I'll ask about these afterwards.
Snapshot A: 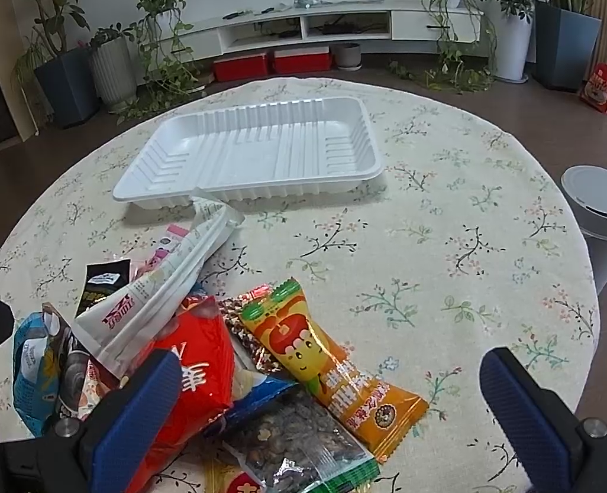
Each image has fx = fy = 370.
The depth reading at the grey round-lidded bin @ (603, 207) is 19.7 inches.
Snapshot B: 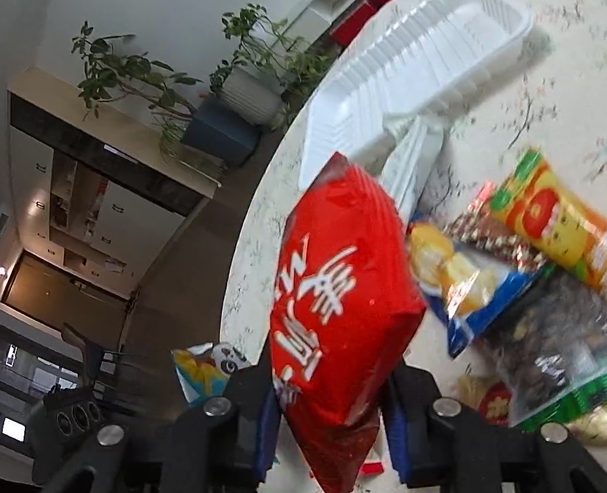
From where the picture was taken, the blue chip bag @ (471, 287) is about 5.5 inches away.
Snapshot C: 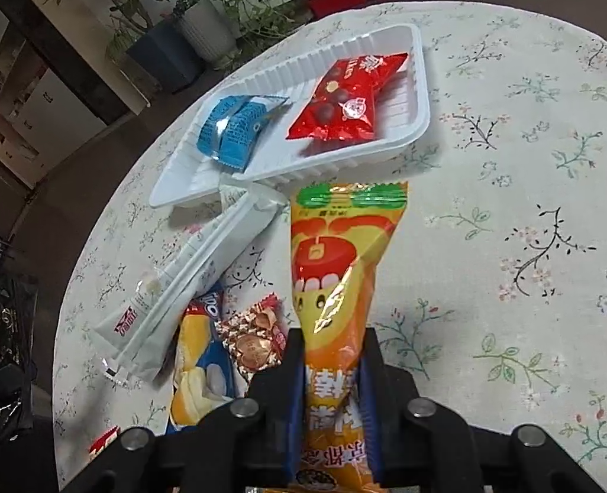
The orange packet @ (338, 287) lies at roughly 3.8 inches from the camera.
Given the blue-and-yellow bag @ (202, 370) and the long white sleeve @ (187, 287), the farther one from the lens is the long white sleeve.
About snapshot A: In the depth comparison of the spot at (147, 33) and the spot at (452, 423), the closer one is the spot at (452, 423).
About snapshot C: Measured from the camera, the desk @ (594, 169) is 6.1 inches away.
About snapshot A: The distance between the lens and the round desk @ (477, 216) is 11.4 inches.
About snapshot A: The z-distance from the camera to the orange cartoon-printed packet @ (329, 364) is 7.3 inches.
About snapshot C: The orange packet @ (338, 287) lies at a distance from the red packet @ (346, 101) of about 8.1 inches.
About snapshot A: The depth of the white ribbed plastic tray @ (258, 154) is 16.1 inches.
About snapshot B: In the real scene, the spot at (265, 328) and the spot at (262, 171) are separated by 80.7 inches, point to point.
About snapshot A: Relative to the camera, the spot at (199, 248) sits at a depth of 9.5 inches.
